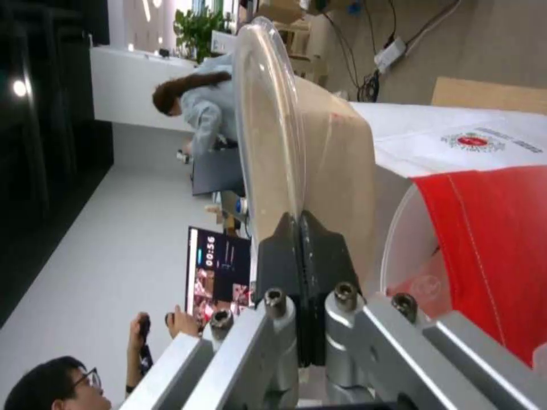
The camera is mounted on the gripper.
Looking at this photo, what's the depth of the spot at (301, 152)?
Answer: 0.147 meters
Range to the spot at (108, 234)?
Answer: 4.225 meters
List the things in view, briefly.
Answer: Gripper, lidded tan container, red cloth, clear container, screen, two people, plant, cables, boxes
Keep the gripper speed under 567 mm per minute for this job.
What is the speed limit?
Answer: The gripper speed must stay under 567 mm per minute.
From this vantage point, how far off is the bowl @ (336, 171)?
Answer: 0.163 meters
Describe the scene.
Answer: The view is turned sideways, with a metal gripper holding a tan container that has a clear lid. Next to it are a red cloth item, a clear container and a white item with a red printed logo. Behind are two people, a screen, a green plant, cardboard boxes and cables on the floor.
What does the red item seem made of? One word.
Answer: Fabric
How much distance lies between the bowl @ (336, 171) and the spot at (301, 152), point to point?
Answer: 0.028 meters
